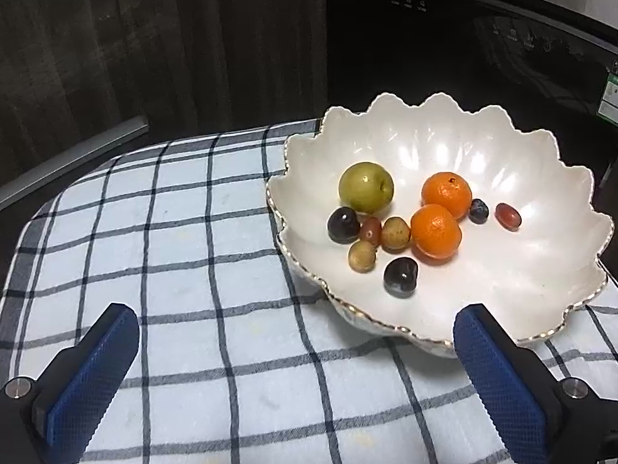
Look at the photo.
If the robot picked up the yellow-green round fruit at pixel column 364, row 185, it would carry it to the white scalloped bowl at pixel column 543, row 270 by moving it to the right in the frame.
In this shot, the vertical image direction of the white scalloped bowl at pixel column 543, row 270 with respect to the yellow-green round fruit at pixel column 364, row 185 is down.
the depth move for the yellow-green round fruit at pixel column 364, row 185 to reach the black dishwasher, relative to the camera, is farther
